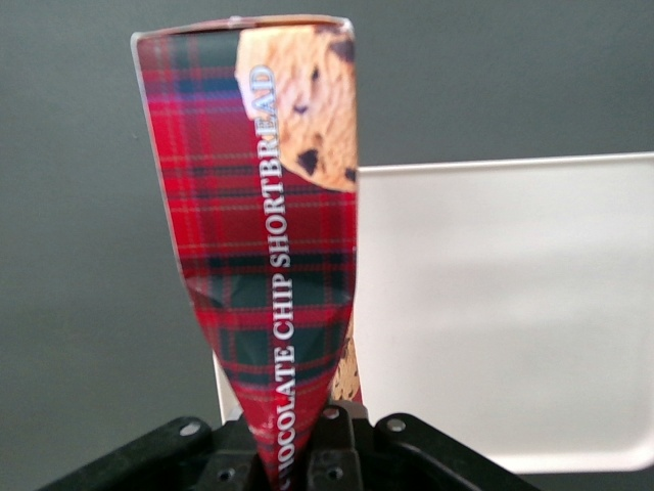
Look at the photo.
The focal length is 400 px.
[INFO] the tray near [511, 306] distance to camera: 13.3 inches
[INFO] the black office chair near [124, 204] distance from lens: No black office chair visible
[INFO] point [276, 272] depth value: 3.1 inches
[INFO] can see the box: 1
